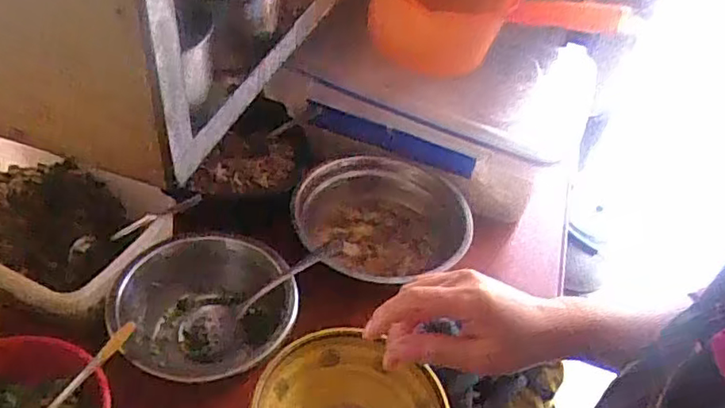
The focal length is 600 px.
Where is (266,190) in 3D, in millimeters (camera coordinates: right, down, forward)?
(-116, -16, 727)

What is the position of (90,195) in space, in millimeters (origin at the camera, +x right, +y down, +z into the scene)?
(-317, -10, 697)

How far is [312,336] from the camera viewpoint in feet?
1.90

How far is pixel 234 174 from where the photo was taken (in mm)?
714

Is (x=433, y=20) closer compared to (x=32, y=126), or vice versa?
(x=32, y=126)

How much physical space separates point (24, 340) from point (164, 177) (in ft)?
0.66

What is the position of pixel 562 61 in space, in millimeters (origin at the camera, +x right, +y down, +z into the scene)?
(311, -221, 930)

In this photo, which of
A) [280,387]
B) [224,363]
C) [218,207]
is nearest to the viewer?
[280,387]

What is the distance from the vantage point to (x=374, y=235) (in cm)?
77.8

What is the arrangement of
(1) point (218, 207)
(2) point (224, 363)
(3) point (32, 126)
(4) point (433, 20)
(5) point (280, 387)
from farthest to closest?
(4) point (433, 20), (1) point (218, 207), (2) point (224, 363), (5) point (280, 387), (3) point (32, 126)

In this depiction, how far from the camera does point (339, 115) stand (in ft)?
2.53

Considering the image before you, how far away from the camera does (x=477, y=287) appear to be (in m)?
0.41

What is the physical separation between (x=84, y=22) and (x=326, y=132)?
421mm

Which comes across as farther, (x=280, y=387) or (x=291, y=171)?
(x=291, y=171)

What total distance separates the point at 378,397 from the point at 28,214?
0.43 m

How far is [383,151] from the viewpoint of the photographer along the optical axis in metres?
0.79

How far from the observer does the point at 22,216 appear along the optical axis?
0.66m

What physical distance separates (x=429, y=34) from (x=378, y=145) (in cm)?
16.6

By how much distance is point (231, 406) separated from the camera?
0.59 m

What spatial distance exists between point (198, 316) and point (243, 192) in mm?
158

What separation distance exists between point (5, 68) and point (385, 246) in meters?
0.46

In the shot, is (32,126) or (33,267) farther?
(33,267)

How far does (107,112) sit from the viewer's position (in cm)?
43.2
